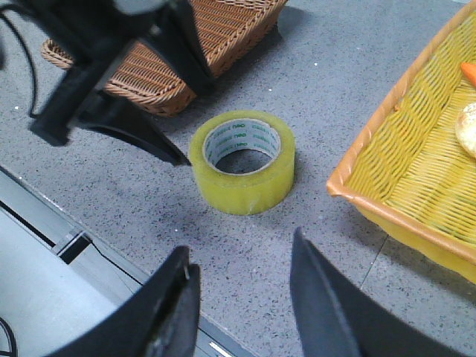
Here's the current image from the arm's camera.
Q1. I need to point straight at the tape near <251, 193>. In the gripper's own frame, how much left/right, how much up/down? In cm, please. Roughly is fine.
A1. The in-plane displacement from the gripper axis to the tape near <251, 193> amounts to 1 centimetre to the right and 7 centimetres down.

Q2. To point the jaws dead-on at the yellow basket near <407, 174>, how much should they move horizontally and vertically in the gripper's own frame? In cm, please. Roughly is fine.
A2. Move the gripper 17 centimetres to the right and 6 centimetres down.

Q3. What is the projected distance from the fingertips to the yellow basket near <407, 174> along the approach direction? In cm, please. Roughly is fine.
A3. The yellow basket near <407, 174>: 25 centimetres.

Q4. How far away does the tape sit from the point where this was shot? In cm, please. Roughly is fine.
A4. I'd say 35 centimetres.

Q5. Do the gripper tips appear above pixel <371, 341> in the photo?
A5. Yes.

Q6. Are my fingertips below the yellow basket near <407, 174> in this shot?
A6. Yes.

